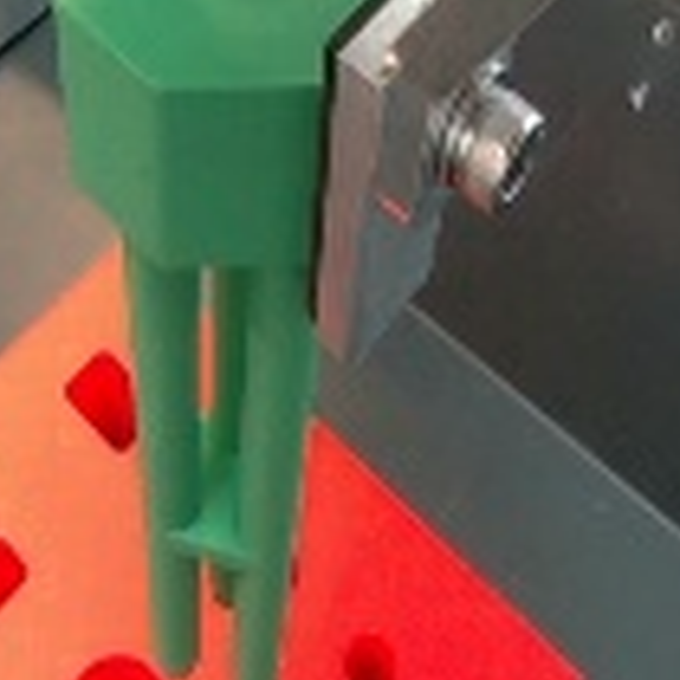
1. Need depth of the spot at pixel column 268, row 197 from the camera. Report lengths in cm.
~13.3 cm
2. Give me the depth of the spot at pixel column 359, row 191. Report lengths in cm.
~12.3 cm
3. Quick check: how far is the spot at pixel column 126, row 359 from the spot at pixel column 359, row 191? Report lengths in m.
~0.290 m
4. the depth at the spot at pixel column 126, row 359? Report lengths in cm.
~39.9 cm
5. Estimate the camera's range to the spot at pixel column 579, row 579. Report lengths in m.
~0.424 m
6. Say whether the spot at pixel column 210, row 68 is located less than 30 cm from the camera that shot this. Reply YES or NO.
YES
